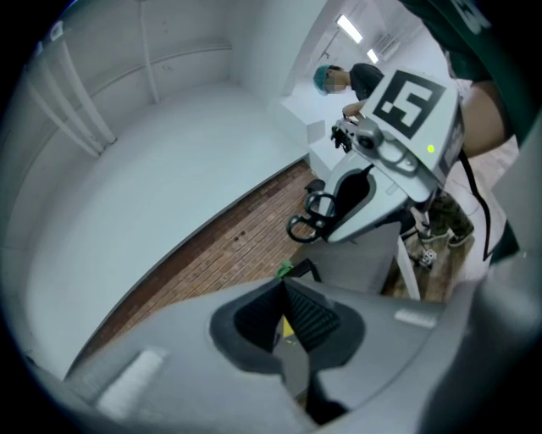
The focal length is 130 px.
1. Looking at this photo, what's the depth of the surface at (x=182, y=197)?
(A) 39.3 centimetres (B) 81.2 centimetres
B
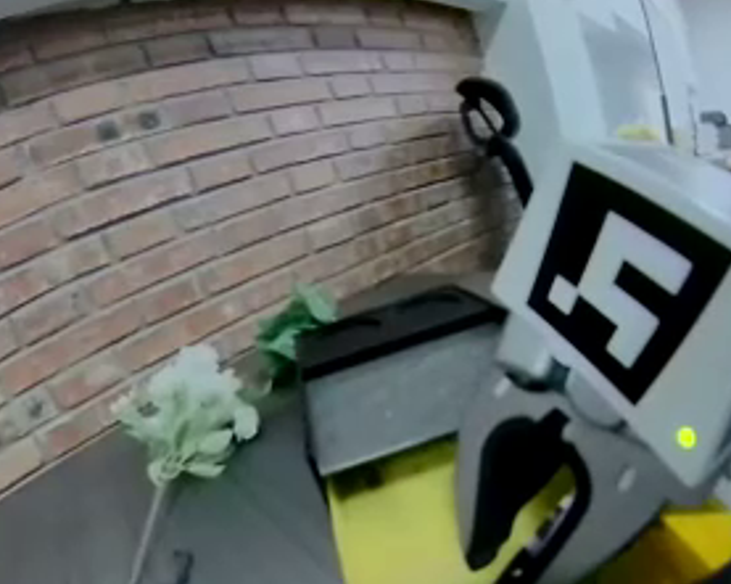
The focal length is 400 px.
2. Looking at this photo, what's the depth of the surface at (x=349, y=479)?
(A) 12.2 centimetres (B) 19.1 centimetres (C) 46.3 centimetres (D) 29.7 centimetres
D
